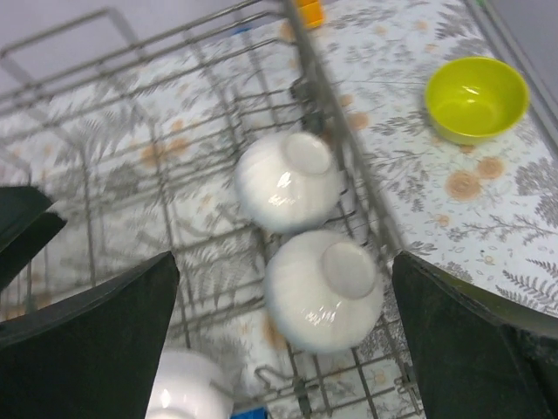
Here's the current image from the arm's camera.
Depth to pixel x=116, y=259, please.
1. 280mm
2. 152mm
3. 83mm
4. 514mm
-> 4.
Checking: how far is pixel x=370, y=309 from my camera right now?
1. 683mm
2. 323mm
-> 2.
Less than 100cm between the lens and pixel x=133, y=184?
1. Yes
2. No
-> 1.
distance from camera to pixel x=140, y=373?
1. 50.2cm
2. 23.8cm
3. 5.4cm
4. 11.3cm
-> 4.
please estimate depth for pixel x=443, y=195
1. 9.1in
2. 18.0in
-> 2.
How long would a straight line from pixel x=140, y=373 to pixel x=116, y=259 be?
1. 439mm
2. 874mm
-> 1.
